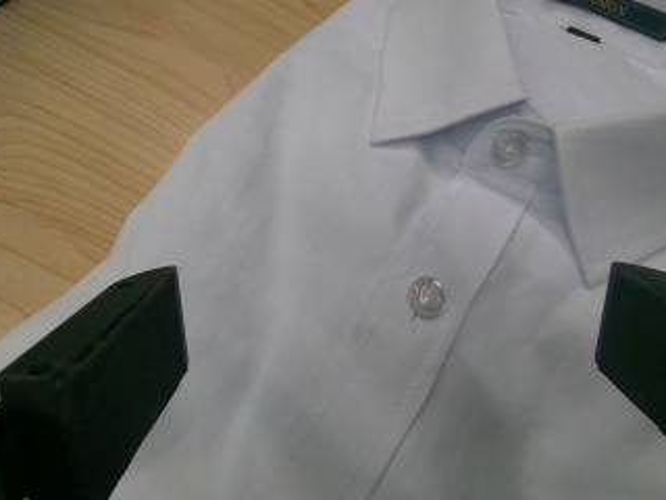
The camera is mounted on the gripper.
The distance between the lens and the white button at pixel 425,290 is 4.9 in.
The white button at pixel 425,290 is roughly 0.4 in across.
Along the camera's viewing axis, the white shirt at pixel 481,151 is 5.8 in out.
